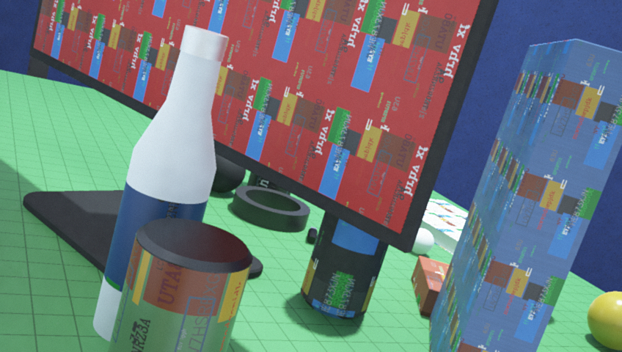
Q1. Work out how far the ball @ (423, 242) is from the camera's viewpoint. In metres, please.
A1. 0.867

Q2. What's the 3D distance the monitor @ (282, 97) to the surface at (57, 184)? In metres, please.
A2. 0.347

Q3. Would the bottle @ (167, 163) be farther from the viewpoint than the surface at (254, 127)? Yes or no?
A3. No.

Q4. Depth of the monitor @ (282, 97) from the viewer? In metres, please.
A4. 0.535

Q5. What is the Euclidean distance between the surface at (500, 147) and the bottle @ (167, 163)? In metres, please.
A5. 0.305

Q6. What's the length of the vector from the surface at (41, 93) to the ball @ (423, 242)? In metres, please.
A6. 0.749

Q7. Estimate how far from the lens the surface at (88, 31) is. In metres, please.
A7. 0.717

